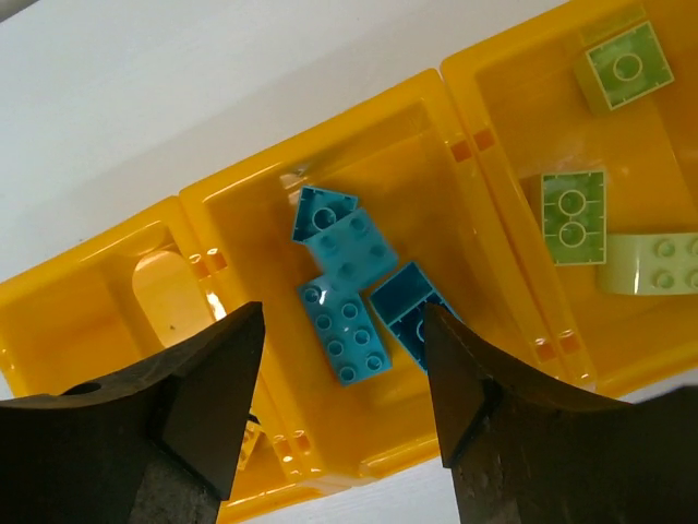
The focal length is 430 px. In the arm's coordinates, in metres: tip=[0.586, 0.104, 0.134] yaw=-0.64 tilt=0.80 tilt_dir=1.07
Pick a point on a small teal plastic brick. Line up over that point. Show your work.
Small teal plastic brick: at (343, 324)
Going straight down, the gripper lands at: (371, 282)
Error right in the picture ≈ -0.016 m
Error up in the picture ≈ -0.024 m
Picture right, in the arm's axes = (cos(yaw), sin(yaw)) = (cos(-0.64), sin(-0.64)) = (0.802, -0.597)
Picture up, in the arm's axes = (-sin(yaw), cos(yaw)) = (0.597, 0.802)
Move = error right · picture right + error up · picture up = -0.016 · (0.802, -0.597) + (-0.024) · (0.597, 0.802) = (-0.027, -0.010) m
New position = tip + move = (0.586, 0.104) + (-0.027, -0.010) = (0.559, 0.094) m
Distance to move = √((-0.027)² + (-0.010)²) = 0.029 m
Already lined up (within 0.02 m)? 0.029 ≥ 0.02, so no
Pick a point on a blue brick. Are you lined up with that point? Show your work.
Blue brick: at (354, 257)
Going straight down, the gripper lands at: (371, 282)
Error right in the picture ≈ -0.009 m
Error up in the picture ≈ 0.013 m
Picture right, in the arm's axes = (cos(yaw), sin(yaw)) = (cos(-0.64), sin(-0.64)) = (0.802, -0.597)
Picture up, in the arm's axes = (-sin(yaw), cos(yaw)) = (0.597, 0.802)
Move = error right · picture right + error up · picture up = -0.009 · (0.802, -0.597) + 0.013 · (0.597, 0.802) = (0.001, 0.016) m
New position = tip + move = (0.586, 0.104) + (0.001, 0.016) = (0.587, 0.120) m
Distance to move = √(0.001² + 0.016²) = 0.016 m
Lined up (within 0.02 m)? 0.016 < 0.02, so yes
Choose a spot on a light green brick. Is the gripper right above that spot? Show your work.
Light green brick: at (648, 264)
Going straight down, the gripper lands at: (371, 282)
Error right in the picture ≈ 0.142 m
Error up in the picture ≈ 0.011 m
Picture right, in the arm's axes = (cos(yaw), sin(yaw)) = (cos(-0.64), sin(-0.64)) = (0.802, -0.597)
Picture up, in the arm's axes = (-sin(yaw), cos(yaw)) = (0.597, 0.802)
Move = error right · picture right + error up · picture up = 0.142 · (0.802, -0.597) + 0.011 · (0.597, 0.802) = (0.120, -0.076) m
New position = tip + move = (0.586, 0.104) + (0.120, -0.076) = (0.706, 0.028) m
Distance to move = √(0.120² + (-0.076)²) = 0.142 m
Lined up (within 0.02 m)? 0.142 ≥ 0.02, so no
